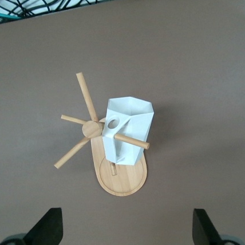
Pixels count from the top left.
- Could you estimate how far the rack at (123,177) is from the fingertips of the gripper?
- 44 centimeters
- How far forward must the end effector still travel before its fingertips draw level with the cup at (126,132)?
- 19 centimeters
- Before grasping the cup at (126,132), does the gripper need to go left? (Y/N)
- Y
